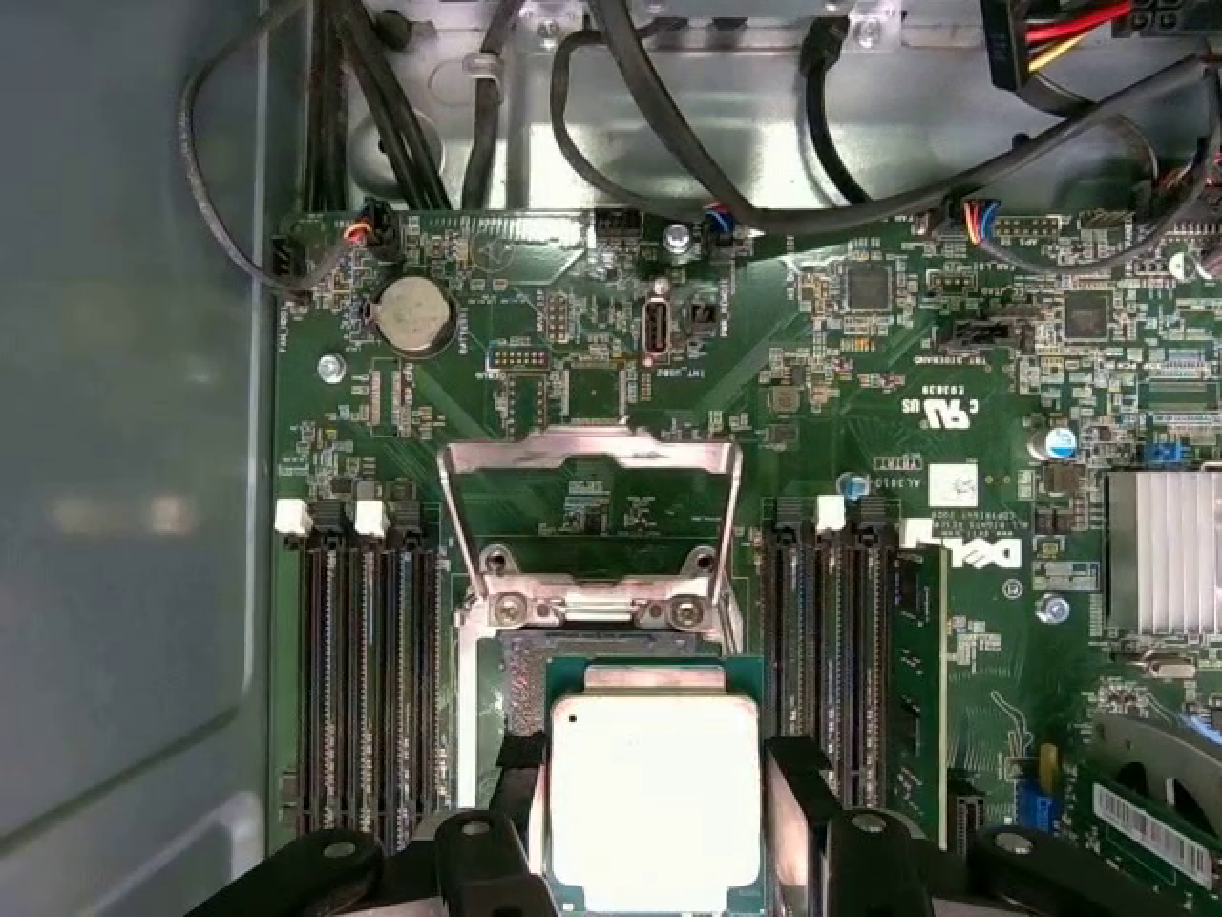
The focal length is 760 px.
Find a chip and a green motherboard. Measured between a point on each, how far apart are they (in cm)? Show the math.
Chip: at (1089, 306), depth ≈ 20.1 cm
Green motherboard: at (927, 409), depth ≈ 20.2 cm
Offset across the image ≈ 5.2 cm
Depth offset = 20.2 − 20.1 = 0.1 cm
Distance = √(offset across the image² + depth offset²) = √(5.2² + 0.1²) = 5.2 cm
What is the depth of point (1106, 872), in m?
0.097
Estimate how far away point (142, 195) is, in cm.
15.4
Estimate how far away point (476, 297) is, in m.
0.207
